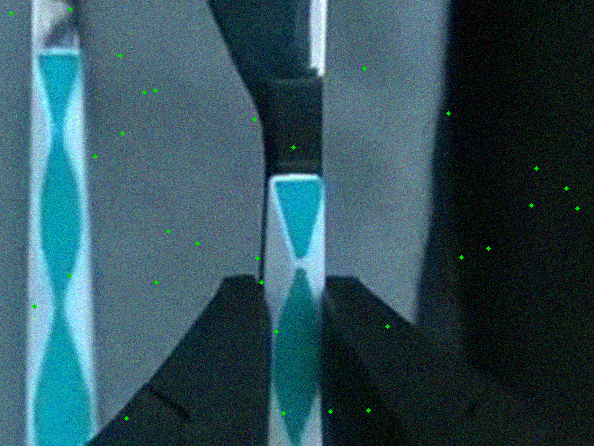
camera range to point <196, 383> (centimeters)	7.6
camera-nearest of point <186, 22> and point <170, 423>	point <170, 423>
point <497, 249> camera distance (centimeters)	13.6
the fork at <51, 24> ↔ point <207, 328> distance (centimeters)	5.4
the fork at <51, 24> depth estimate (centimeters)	11.8
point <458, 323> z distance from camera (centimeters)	14.2
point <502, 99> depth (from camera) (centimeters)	13.0
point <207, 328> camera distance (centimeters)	8.9
